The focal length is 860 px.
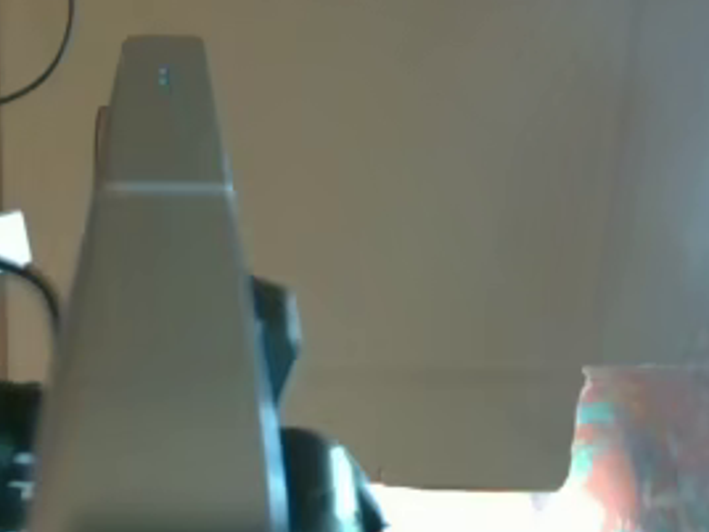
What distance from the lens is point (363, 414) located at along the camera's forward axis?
0.988 m

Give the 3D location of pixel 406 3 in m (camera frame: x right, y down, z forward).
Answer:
(0.046, -0.260, 0.888)

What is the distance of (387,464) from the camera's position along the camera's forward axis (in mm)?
1007

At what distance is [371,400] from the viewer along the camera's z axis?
3.232ft

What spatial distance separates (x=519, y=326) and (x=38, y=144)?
558 millimetres

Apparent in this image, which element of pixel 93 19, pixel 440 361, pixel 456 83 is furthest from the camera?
pixel 440 361

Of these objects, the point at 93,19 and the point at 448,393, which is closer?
the point at 93,19

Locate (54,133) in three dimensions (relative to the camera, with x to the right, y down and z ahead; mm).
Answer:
(-319, -142, 876)

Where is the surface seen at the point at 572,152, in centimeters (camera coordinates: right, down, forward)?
(21.5, -11.6, 94.4)

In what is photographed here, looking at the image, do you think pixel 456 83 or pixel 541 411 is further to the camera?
pixel 541 411

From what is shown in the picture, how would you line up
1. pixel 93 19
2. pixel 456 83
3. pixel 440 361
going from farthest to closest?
1. pixel 440 361
2. pixel 456 83
3. pixel 93 19

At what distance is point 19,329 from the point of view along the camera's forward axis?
36.23 inches

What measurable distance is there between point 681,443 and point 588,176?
6.436 ft

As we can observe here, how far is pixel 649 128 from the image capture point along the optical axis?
946 mm

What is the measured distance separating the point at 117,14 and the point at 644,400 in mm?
2181

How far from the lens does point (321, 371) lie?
97.0 cm

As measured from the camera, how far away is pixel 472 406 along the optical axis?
1.004 m

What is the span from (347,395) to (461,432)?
13.7 centimetres

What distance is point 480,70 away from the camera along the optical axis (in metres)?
0.913

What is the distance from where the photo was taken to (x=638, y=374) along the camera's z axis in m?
2.639

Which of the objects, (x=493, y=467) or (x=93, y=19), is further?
(x=493, y=467)

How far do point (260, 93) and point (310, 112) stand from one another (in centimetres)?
5.5

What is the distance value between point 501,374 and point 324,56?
0.398 m
